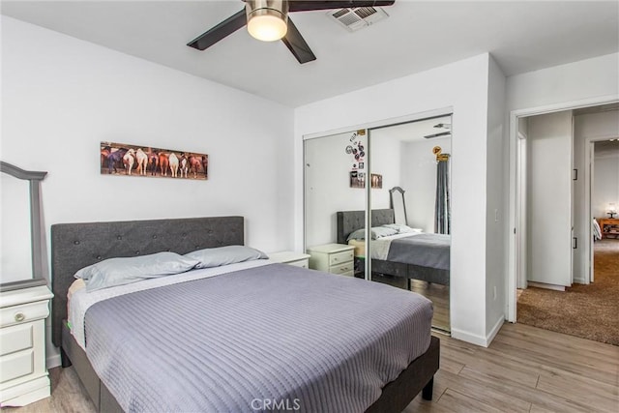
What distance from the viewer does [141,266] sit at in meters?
2.31

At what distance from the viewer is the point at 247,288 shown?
210cm

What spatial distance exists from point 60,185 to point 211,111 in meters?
1.52

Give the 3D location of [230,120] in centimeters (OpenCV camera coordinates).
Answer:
(-89, -97, 348)

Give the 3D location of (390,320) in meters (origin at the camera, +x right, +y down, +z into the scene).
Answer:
(0.42, 0.60, 1.61)

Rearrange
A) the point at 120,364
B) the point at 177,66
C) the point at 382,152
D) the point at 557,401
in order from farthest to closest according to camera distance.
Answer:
the point at 382,152 → the point at 177,66 → the point at 557,401 → the point at 120,364

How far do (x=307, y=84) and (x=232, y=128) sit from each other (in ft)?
3.16

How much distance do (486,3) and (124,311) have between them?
2.87 meters

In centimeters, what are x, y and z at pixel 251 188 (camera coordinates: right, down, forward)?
(-69, -22, 370)

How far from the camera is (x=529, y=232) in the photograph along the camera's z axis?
440 cm

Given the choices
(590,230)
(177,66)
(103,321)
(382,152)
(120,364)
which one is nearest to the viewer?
(120,364)

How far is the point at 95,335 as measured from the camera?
1.60m

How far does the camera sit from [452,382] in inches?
84.0

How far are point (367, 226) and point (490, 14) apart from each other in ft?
7.21

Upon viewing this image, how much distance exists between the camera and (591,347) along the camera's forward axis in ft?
8.57

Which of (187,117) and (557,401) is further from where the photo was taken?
(187,117)

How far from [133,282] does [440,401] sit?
2205mm

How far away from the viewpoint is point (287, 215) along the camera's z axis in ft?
13.6

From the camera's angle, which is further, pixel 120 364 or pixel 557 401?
pixel 557 401

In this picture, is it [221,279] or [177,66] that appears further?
[177,66]

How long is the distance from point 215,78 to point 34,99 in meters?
1.51

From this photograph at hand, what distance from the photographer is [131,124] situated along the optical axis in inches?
107

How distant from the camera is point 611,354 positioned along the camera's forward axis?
8.19 feet
